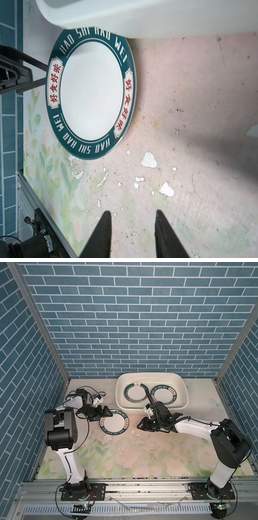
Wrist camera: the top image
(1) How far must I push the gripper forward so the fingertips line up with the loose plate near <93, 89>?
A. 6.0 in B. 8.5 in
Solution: A
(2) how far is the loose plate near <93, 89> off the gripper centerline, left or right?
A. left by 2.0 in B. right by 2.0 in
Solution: A
